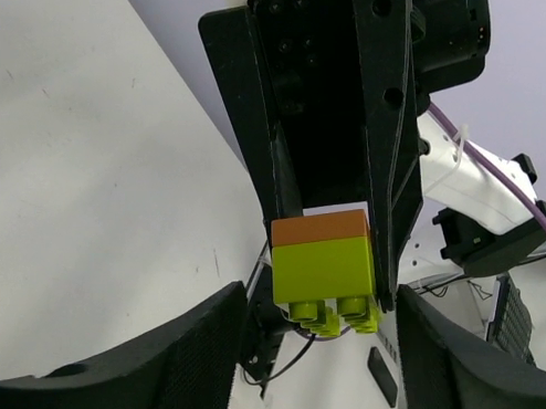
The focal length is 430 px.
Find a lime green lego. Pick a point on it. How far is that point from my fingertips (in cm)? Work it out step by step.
Where the fingertips would meet: pixel (318, 289), depth ≈ 14.9 cm
Lime green lego: pixel (321, 272), depth ≈ 14.2 cm
Forward = object depth − fingertip depth = 14.2 − 14.9 = -0.7 cm
Right of the fingertips ≈ 0.1 cm
Down from the fingertips ≈ -0.6 cm
Straight-line distance = √(forward² + right² + down²) = √((-0.7)² + 0.1² + (-0.6)²) = 0.9 cm
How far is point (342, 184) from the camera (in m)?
0.207
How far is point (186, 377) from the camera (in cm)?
9.1
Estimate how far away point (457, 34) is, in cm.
23.6
